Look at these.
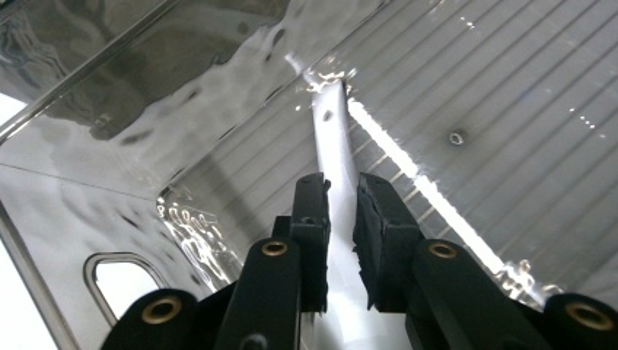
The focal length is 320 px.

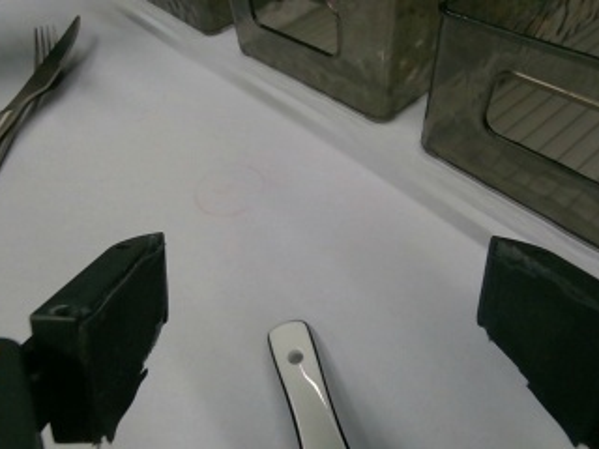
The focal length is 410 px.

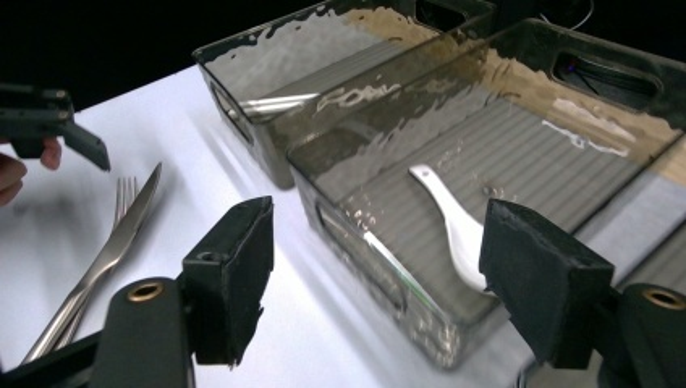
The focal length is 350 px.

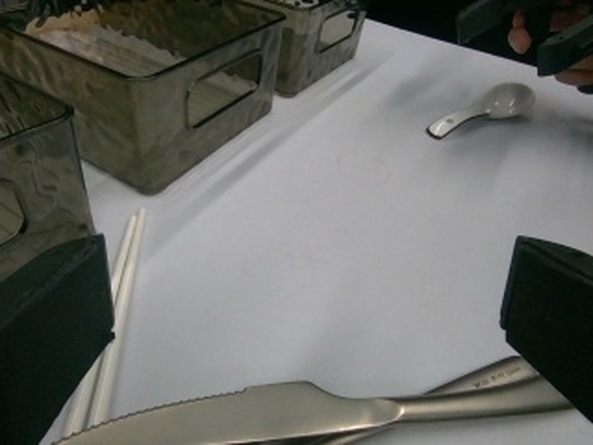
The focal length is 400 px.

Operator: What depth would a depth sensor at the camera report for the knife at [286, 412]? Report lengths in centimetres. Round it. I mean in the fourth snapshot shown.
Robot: The depth is 15 centimetres.
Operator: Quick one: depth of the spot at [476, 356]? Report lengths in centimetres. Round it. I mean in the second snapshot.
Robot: Looks like 16 centimetres.
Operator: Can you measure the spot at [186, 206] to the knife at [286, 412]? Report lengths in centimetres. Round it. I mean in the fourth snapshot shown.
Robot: That's roughly 14 centimetres.
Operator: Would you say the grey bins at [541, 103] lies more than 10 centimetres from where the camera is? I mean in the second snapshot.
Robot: Yes
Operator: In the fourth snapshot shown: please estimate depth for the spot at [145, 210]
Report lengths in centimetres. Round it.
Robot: Close to 24 centimetres.
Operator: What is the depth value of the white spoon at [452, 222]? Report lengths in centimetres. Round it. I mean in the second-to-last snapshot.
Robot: Roughly 25 centimetres.
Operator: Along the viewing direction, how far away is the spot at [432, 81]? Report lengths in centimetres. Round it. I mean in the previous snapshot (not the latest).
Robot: Its depth is about 29 centimetres.
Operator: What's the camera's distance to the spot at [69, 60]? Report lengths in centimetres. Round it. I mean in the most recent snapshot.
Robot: That's 20 centimetres.
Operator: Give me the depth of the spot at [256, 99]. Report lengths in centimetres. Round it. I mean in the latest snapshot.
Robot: Close to 31 centimetres.
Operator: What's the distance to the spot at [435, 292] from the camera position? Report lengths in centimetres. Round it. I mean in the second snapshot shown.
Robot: It's 17 centimetres away.
